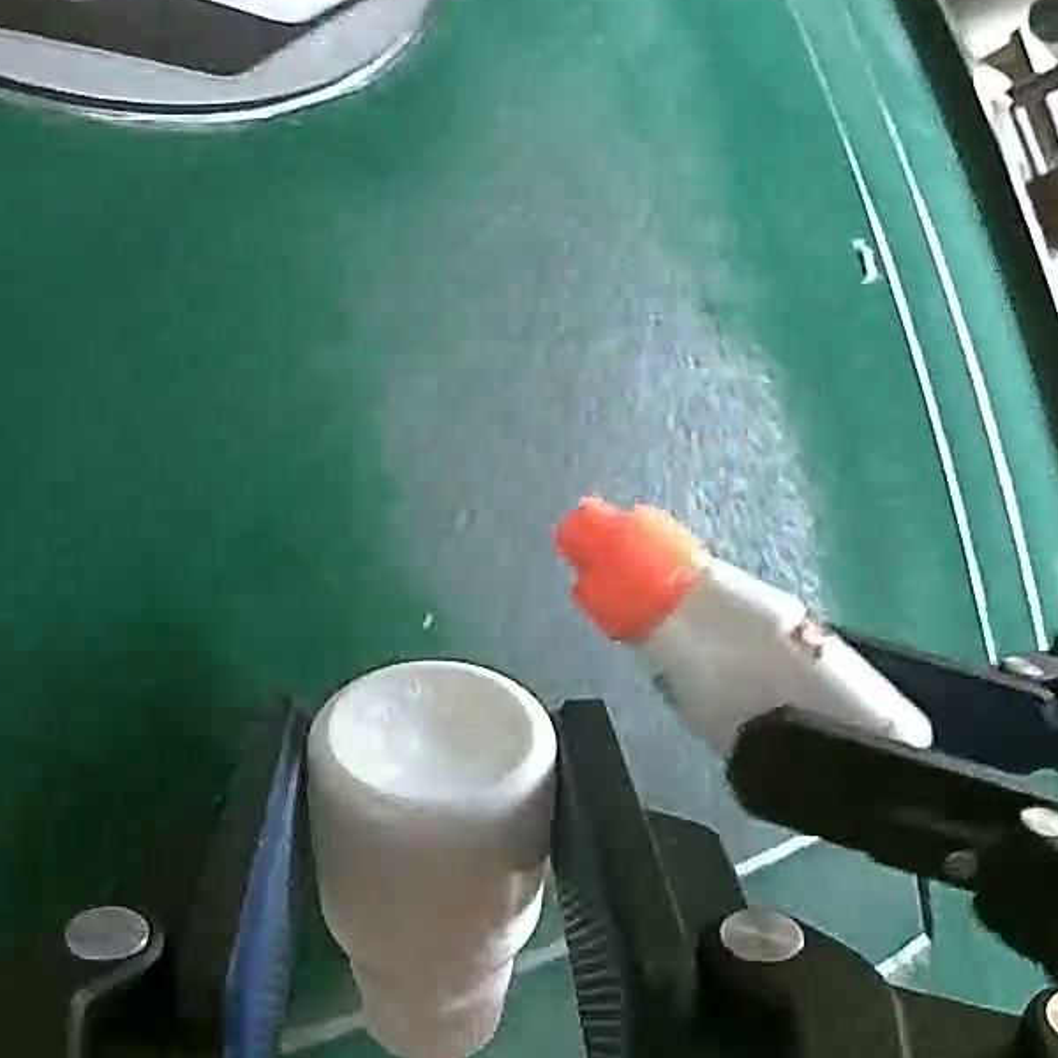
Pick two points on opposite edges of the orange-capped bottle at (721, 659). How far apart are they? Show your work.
Real span ≈ 2.5 cm
Endpoints: (676, 711), (782, 591)
Span in pixels = √((782 − 676)² + (711 − 591)²) = 160 px
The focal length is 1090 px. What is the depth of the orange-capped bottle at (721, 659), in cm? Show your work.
Depth = focal length × real span ÷ span in pixels = 1090 × 2.5 ÷ 160 = 17.0 cm
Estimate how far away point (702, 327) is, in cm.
26.8
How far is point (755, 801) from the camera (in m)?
0.16
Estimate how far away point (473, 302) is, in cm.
22.4
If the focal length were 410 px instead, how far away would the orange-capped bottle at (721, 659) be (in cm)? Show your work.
Depth = focal length × real span ÷ span in pixels = 410 × 2.5 ÷ 160 = 6.4 cm
